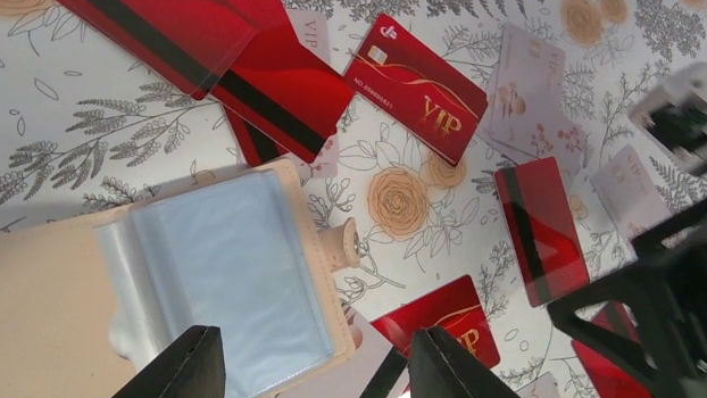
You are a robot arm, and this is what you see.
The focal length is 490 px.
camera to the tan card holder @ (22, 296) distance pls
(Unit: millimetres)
182 millimetres

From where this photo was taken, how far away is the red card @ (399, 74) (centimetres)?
28.8 centimetres

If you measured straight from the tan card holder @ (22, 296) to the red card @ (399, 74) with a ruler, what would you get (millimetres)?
218 millimetres

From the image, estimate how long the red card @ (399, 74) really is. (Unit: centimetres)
8.7 centimetres

